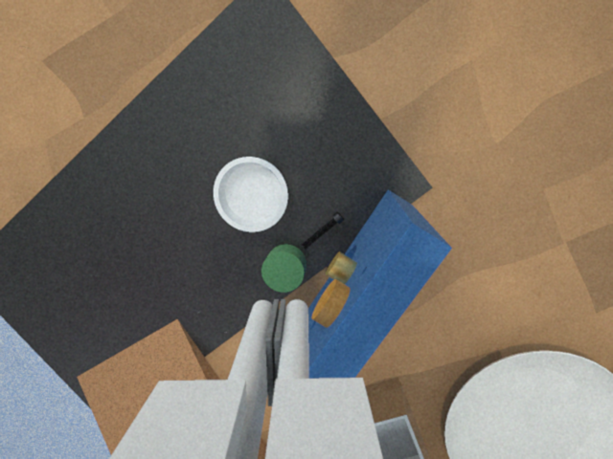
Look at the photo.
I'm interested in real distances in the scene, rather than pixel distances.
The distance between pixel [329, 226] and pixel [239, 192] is 3.1 inches.
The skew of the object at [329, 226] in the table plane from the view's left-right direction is 41°.
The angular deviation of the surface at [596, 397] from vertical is 66°.
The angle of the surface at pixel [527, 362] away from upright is 65°.
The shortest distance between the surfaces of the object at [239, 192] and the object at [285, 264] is 0.8 inches.
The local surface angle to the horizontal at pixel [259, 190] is 0°.
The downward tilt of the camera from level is 76°.
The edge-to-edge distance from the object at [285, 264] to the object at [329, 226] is 0.2 inches.
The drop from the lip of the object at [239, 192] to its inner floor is 0.4 inches.
